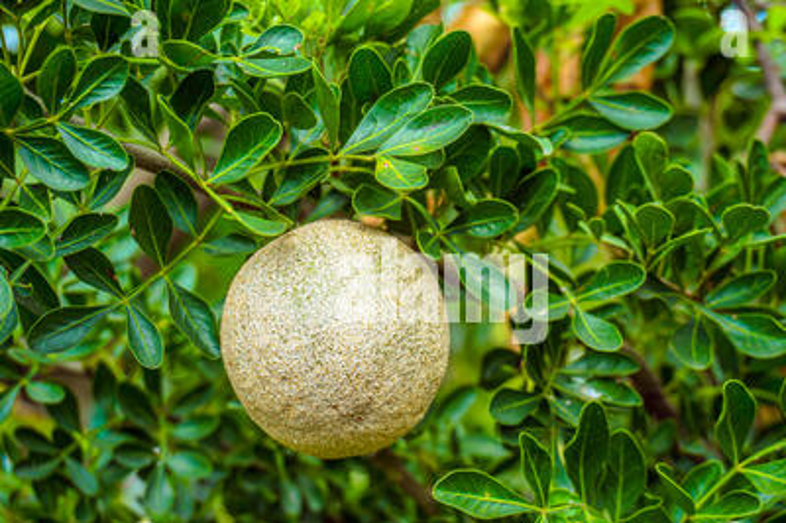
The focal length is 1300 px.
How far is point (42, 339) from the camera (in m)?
0.406
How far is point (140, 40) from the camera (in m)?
0.397
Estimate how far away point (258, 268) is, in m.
0.403
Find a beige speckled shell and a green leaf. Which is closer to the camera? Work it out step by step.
Beige speckled shell: pixel (335, 339), depth ≈ 39.1 cm
Green leaf: pixel (588, 451), depth ≈ 43.8 cm
Depths: 39.1 < 43.8
Closer to the camera: beige speckled shell
